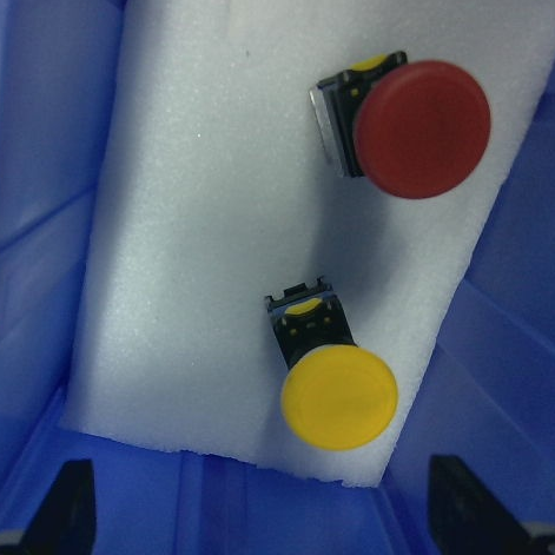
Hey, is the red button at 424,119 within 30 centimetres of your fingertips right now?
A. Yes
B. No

A.

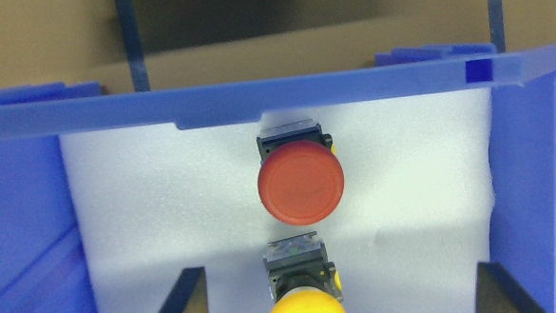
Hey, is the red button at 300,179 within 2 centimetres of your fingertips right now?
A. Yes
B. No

B.

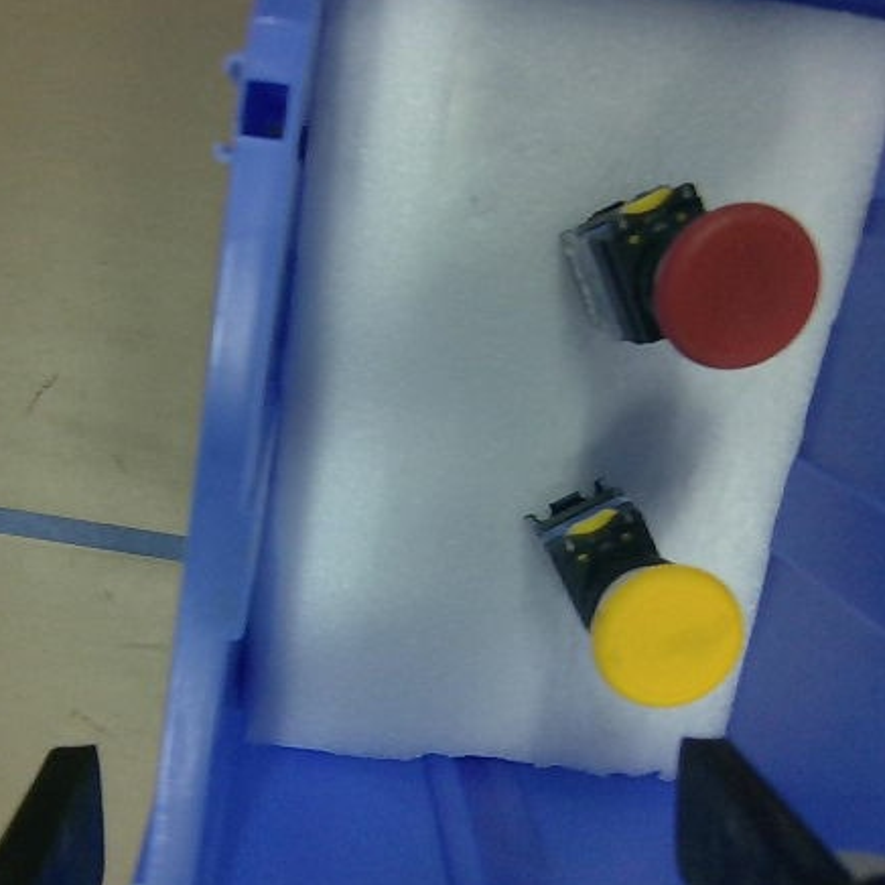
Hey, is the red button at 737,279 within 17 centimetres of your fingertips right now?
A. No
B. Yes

B.

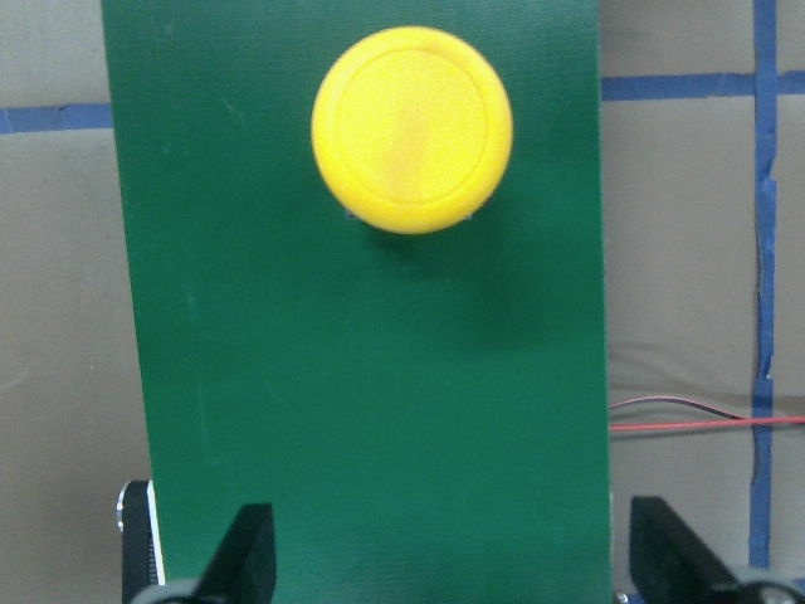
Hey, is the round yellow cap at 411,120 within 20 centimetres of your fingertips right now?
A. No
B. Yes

B.

